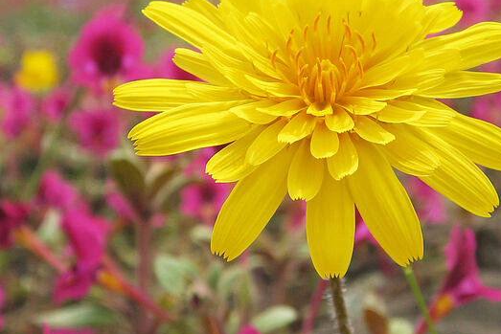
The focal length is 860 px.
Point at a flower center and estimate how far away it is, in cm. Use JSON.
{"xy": [326, 61], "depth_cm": 8.8}
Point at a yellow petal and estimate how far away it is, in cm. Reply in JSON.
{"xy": [385, 205], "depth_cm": 8.2}
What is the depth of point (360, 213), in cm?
8.1
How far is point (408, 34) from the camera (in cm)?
8.8
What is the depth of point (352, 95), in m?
0.089
